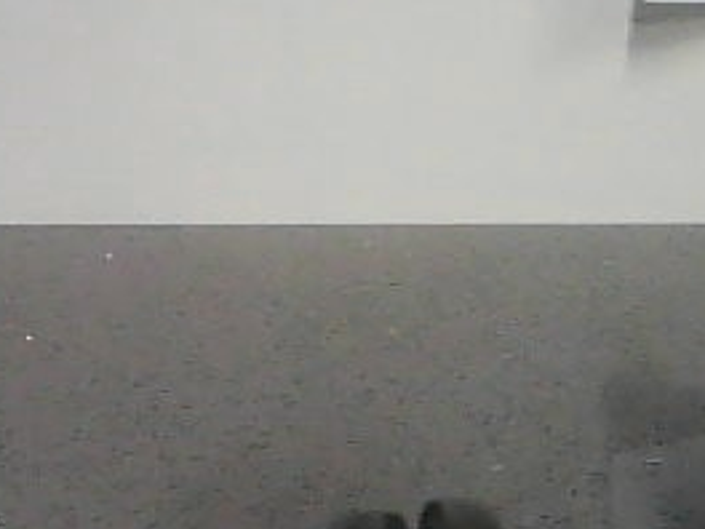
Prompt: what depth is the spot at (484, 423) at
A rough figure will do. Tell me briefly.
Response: It's about 46 cm away.

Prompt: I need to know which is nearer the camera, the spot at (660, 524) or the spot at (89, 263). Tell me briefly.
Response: Pretty sure it's the spot at (660, 524).

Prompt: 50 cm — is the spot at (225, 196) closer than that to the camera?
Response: no

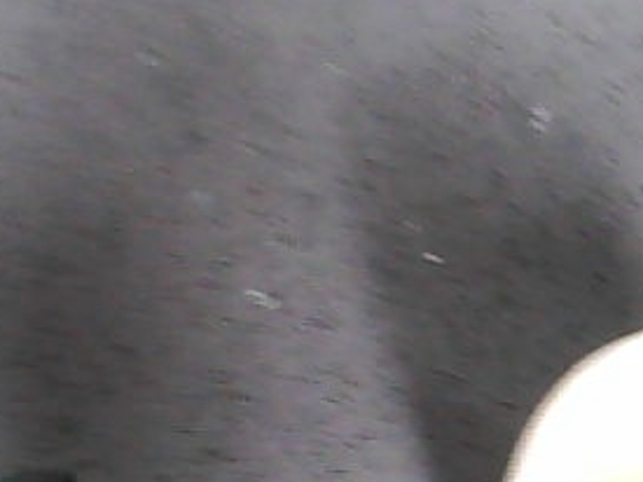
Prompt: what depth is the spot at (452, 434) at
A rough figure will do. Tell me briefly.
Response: It's about 32 cm away.

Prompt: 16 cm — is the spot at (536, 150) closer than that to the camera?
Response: no

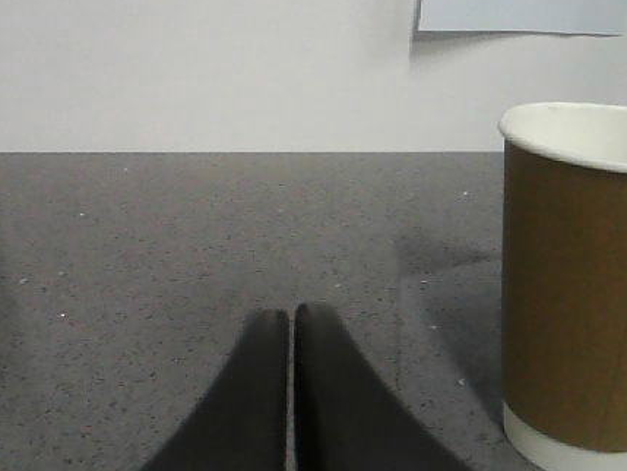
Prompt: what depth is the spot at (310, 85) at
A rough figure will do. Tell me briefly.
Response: It's about 66 cm away.

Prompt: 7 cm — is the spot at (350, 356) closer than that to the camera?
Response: no

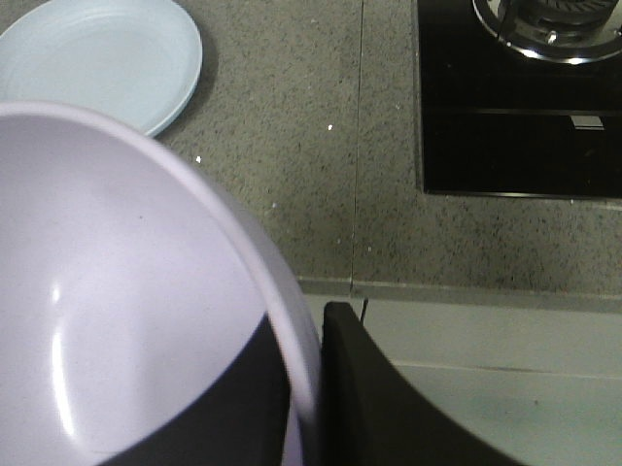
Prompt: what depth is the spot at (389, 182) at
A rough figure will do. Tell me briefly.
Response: It's about 43 cm away.

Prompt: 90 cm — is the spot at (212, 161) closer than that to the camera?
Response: yes

